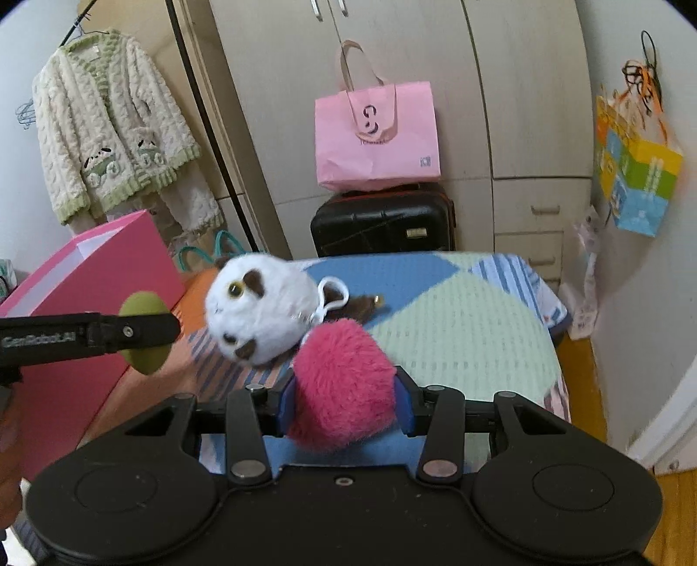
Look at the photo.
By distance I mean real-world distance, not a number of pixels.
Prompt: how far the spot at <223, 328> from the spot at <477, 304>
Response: approx. 18.3 centimeters

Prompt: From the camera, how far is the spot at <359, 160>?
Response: approx. 75.9 centimeters

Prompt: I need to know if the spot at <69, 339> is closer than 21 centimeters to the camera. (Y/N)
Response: Y

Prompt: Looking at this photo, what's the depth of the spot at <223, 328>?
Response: approx. 19.5 centimeters

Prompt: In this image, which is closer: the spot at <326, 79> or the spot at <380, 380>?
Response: the spot at <380, 380>

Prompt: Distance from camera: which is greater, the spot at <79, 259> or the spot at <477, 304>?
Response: the spot at <79, 259>

